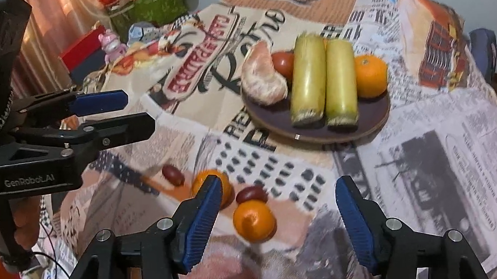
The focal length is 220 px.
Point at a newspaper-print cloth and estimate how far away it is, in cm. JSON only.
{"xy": [445, 164], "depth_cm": 19.9}
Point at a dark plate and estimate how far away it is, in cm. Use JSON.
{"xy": [373, 110], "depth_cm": 25.8}
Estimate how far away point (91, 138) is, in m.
0.093
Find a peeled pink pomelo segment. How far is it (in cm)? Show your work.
Location: (262, 84)
Opposite edges: (241, 85), (274, 68)
Size in pixels = √((274 - 241)² + (85 - 68)²) = 37 px
True size ≈ 4.5 cm
Depth = focal length × true size / size in pixels = 220 × 4.5 / 37 = 26.8 cm
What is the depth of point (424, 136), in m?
0.226
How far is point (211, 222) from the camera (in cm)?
9.2
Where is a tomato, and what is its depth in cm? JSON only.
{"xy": [283, 60], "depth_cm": 27.4}
